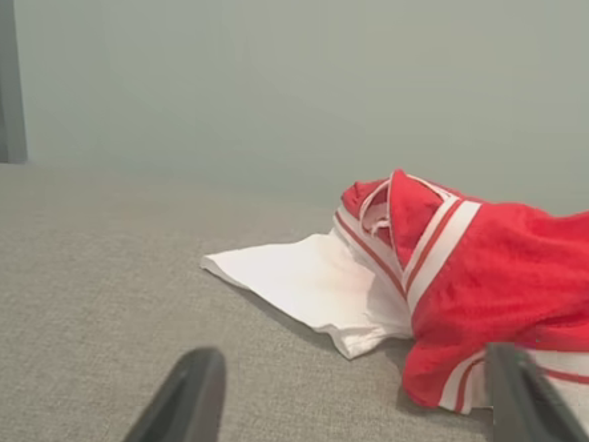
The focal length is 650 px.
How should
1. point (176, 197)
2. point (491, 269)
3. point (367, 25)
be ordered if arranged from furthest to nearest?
point (367, 25) > point (176, 197) > point (491, 269)

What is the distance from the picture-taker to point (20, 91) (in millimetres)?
861

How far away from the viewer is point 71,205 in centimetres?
47.8

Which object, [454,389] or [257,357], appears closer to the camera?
[454,389]

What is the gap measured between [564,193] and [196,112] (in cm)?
45.9

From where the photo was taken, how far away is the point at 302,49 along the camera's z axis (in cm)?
78.5

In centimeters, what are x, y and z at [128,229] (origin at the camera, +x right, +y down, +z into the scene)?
(-10.8, 0.7, 44.2)

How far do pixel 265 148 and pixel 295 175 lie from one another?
0.049 m

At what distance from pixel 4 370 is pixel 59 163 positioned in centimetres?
64.2

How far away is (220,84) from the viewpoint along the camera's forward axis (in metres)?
0.817

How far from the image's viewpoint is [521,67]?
75.0 cm

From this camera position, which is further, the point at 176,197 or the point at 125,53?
the point at 125,53

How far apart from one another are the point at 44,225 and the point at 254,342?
0.184m

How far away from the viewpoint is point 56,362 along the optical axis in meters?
0.302

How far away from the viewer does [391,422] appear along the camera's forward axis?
27.8cm

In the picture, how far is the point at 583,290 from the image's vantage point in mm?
253

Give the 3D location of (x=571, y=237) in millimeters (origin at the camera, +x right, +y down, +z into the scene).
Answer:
(120, 7, 279)

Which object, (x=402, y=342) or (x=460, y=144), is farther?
(x=460, y=144)

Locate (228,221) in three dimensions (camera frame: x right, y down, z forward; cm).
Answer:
(-4.7, 0.2, 47.2)

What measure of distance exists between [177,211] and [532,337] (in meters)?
0.296

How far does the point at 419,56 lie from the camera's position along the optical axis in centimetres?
76.5

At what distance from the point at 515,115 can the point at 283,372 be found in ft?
1.862

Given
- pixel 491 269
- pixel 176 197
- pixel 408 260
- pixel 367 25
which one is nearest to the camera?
pixel 491 269
